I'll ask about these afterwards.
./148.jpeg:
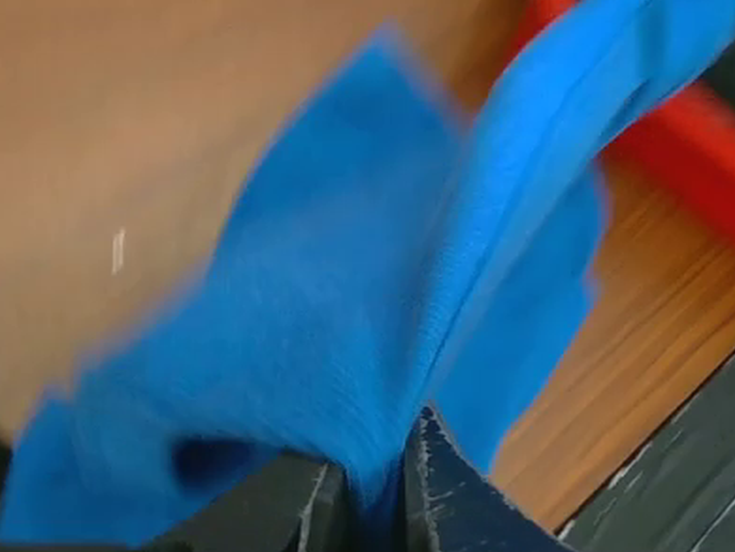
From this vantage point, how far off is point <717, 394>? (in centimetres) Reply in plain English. 41.5cm from the camera.
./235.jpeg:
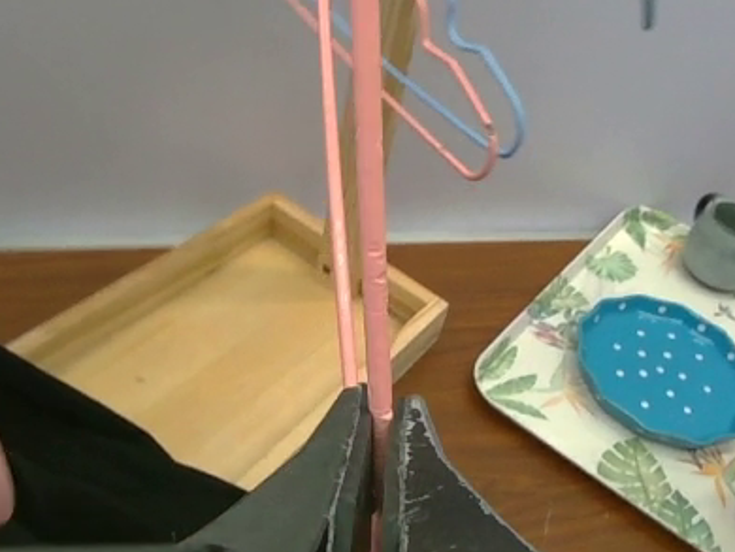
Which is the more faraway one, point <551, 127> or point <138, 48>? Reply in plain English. I'd go with point <551, 127>.
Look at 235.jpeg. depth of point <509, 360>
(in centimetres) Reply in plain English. About 73.8cm.
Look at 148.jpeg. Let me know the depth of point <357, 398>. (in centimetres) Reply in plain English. 11.6cm from the camera.
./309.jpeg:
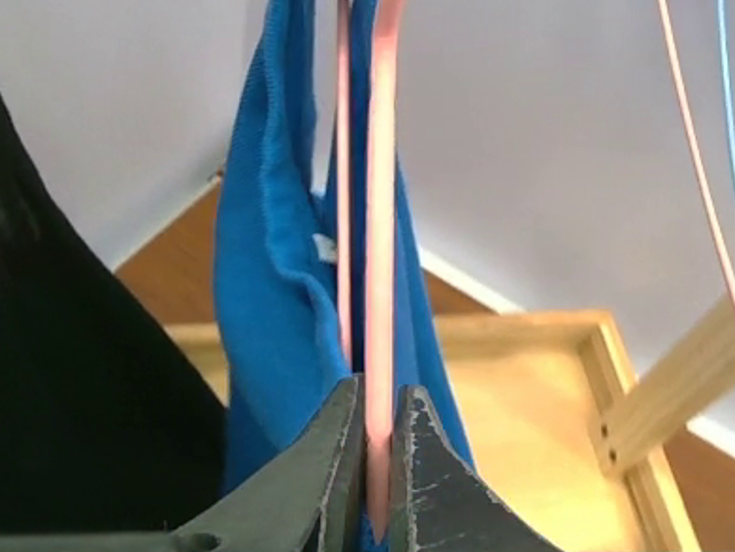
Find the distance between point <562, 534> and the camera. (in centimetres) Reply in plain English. Maybe 57.0cm.
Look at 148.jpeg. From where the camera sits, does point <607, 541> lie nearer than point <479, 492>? No
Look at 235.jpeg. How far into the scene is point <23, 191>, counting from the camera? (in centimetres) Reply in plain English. Roughly 76.3cm.
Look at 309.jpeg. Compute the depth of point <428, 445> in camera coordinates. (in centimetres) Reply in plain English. I'd say 10.8cm.
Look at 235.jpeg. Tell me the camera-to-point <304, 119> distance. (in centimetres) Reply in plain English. The camera is 77.1cm from point <304, 119>.
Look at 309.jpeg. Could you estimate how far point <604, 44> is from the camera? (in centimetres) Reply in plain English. Its depth is about 52.3cm.
